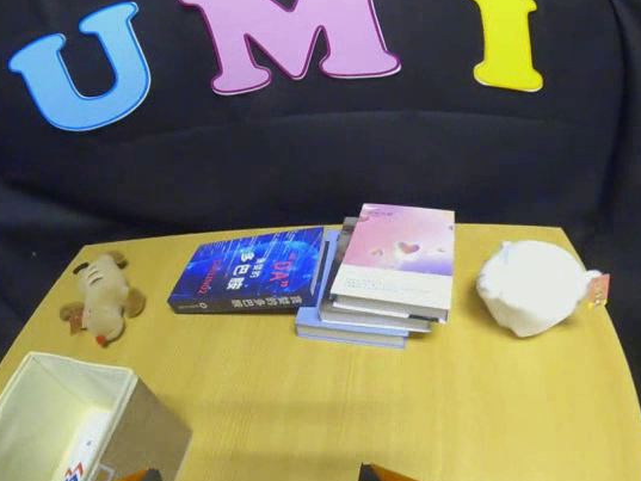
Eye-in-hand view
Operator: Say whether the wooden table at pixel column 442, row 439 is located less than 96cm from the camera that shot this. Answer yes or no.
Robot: yes
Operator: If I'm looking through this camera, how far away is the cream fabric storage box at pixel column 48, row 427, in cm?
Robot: Around 39.6cm.
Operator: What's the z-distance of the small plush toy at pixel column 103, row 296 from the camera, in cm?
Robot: Roughly 64.4cm.
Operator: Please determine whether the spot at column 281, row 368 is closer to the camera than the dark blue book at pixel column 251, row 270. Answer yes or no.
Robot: yes
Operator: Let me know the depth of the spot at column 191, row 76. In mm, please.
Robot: It's about 688mm away.
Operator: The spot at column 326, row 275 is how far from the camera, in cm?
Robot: It's roughly 60.9cm from the lens.
